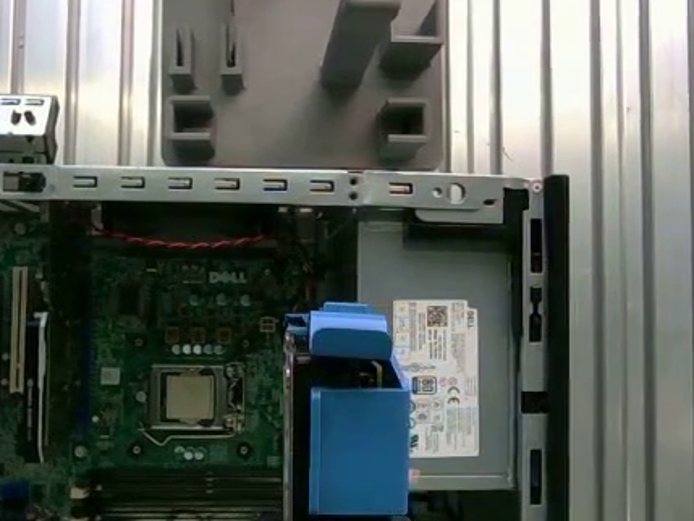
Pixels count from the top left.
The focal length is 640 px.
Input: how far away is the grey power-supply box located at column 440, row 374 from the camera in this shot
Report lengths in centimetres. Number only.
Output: 31.9
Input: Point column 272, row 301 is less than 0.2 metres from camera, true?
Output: no
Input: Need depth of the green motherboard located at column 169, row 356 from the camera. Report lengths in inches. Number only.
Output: 17.1
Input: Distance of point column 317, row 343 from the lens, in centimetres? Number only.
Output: 12.8
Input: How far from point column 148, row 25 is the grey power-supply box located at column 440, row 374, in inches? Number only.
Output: 13.2
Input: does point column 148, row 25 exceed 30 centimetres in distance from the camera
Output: yes
